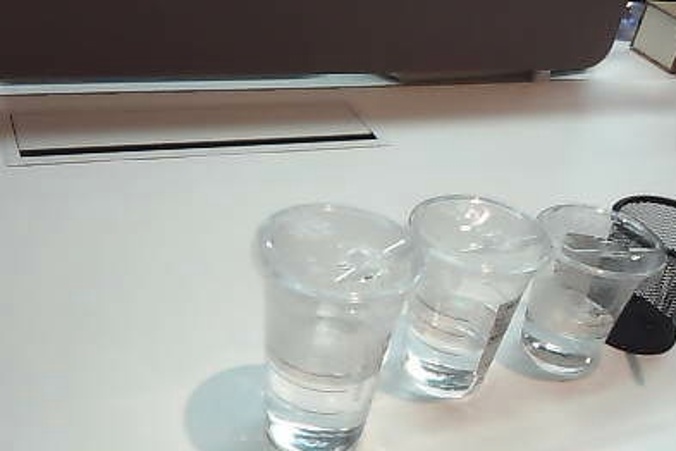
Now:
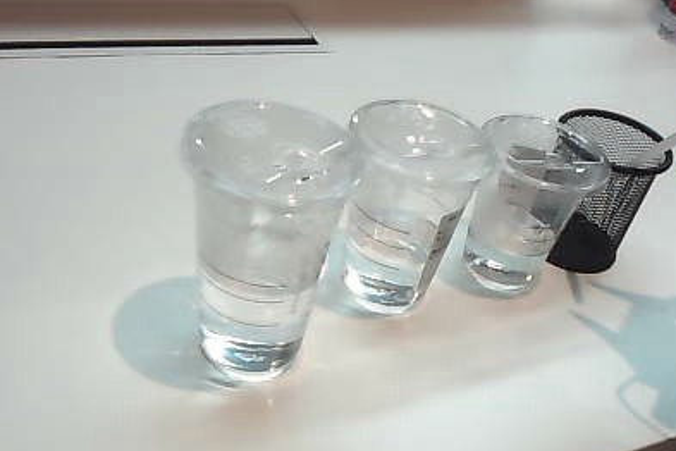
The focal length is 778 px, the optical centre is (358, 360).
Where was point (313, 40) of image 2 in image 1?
[372, 135]
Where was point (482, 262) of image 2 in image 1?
[540, 345]
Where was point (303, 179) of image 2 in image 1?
[367, 278]
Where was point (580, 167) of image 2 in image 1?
[636, 255]
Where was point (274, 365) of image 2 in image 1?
out of view
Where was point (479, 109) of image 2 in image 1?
[533, 199]
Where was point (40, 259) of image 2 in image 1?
[118, 349]
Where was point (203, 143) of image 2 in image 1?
[273, 245]
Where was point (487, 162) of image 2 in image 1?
[543, 253]
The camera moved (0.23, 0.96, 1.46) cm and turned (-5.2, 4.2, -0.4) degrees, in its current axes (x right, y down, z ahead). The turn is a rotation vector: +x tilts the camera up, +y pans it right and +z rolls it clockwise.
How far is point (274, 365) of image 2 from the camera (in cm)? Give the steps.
Same point in image 1: out of view, so can't triangulate
Estimated depth ≈ 48.6 cm
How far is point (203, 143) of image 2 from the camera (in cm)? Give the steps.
Same point in image 1: (273, 245)
Lens distortion: small
With the camera's turn undone = (273, 245) rotated by (5.2, -4.2, 0.4) degrees = (214, 169)
Parallax in y = 169 - 143 = 26 px
Pixels from centre = 169 - 360 = -191 px
Depth = (focal length × move down - pixels from centre × move ahead) / parallax = (778 × 0.96 - (-191) × 1.46) / 26 = (746.88 - (-278.86)) / 26 = 1025.74 / 26 = 39.5 cm
